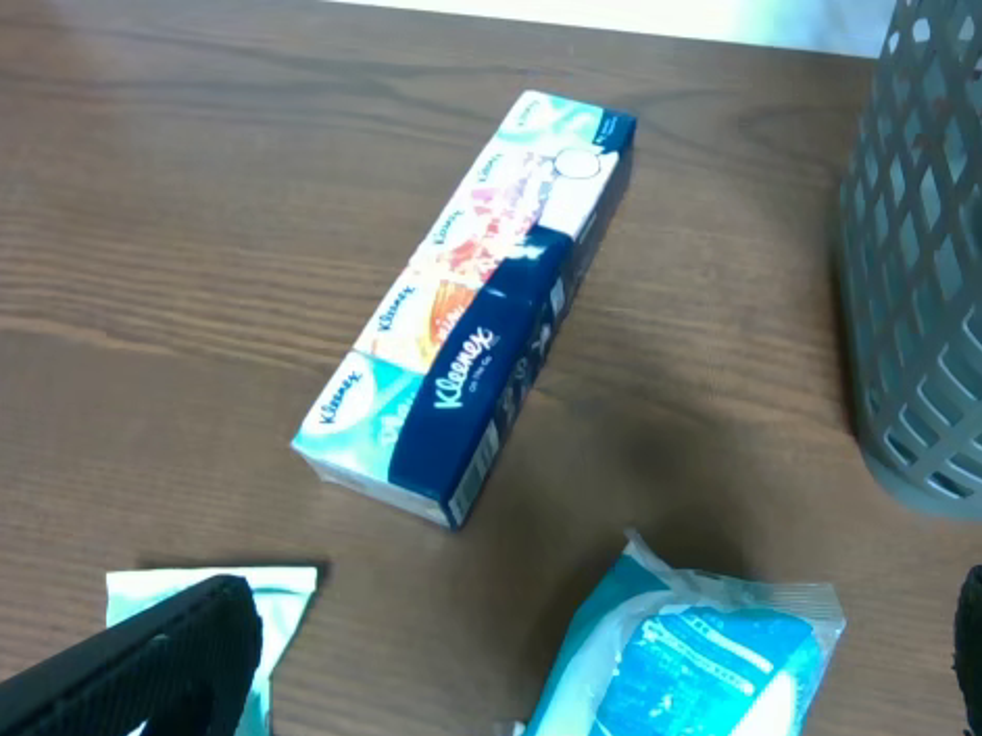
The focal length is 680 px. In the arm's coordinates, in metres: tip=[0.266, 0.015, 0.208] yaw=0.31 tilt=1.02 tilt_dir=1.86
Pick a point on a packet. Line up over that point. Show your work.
Packet: at (695, 653)
Spot straight below the gripper: (557, 729)
Error right in the image ≈ 0.048 m
Error up in the image ≈ 0.023 m
Image right, in the arm's axes = (cos(yaw), sin(yaw)) = (cos(0.31), sin(0.31)) = (0.952, 0.305)
Image up, in the arm's axes = (-sin(yaw), cos(yaw)) = (-0.305, 0.952)
Move = error right × image right + error up × image up = 0.048 × (0.952, 0.305) + 0.023 × (-0.305, 0.952) = (0.039, 0.037) m
Goal = tip + move = (0.266, 0.015) + (0.039, 0.037) = (0.305, 0.052) m
Distance to move = √(0.039² + 0.037²) = 0.054 m
Lined up already (within 0.02 m)? 0.054 ≥ 0.02, so no
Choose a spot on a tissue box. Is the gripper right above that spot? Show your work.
Tissue box: at (413, 413)
Spot straight below the gripper: (557, 729)
Error right in the image ≈ -0.066 m
Error up in the image ≈ 0.123 m
Image right, in the arm's axes = (cos(yaw), sin(yaw)) = (cos(0.31), sin(0.31)) = (0.952, 0.305)
Image up, in the arm's axes = (-sin(yaw), cos(yaw)) = (-0.305, 0.952)
Move = error right × image right + error up × image up = -0.066 × (0.952, 0.305) + 0.123 × (-0.305, 0.952) = (-0.100, 0.097) m
Goal = tip + move = (0.266, 0.015) + (-0.100, 0.097) = (0.166, 0.112) m
Distance to move = √((-0.100)² + 0.097²) = 0.139 m
Lined up (within 0.02 m)? 0.139 ≥ 0.02, so no
